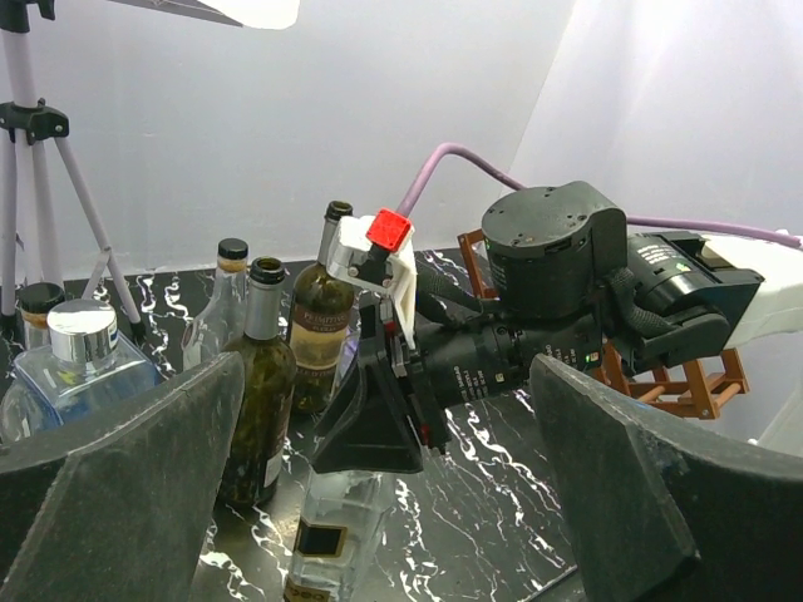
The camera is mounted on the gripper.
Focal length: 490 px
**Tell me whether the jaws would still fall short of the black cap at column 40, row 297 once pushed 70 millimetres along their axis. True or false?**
True

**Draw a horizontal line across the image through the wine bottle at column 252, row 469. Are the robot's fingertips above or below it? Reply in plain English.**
In the image, the robot's fingertips are above the wine bottle at column 252, row 469.

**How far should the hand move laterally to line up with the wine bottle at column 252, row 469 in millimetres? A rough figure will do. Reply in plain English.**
To be in line with the wine bottle at column 252, row 469, the fingertips should slide 139 millimetres left.

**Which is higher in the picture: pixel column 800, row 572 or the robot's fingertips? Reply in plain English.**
In the picture, the robot's fingertips appear higher than pixel column 800, row 572.

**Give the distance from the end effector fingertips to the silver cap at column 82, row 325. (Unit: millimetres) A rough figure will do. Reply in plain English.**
The straight-line distance between the gripper tips and the silver cap at column 82, row 325 is 212 millimetres.

